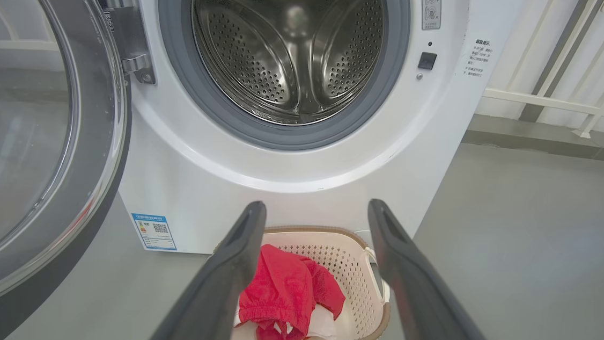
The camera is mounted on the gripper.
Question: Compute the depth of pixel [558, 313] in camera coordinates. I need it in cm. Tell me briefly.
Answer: The distance between the lens and pixel [558, 313] is 53cm.

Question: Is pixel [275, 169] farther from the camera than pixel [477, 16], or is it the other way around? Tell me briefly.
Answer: For pixel [275, 169] versus pixel [477, 16], the deeper object is pixel [275, 169].

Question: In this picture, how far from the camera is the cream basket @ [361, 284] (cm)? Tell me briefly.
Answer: The range from the camera to the cream basket @ [361, 284] is 49cm.

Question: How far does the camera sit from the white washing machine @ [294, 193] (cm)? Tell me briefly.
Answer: The white washing machine @ [294, 193] sits 48cm from the camera.

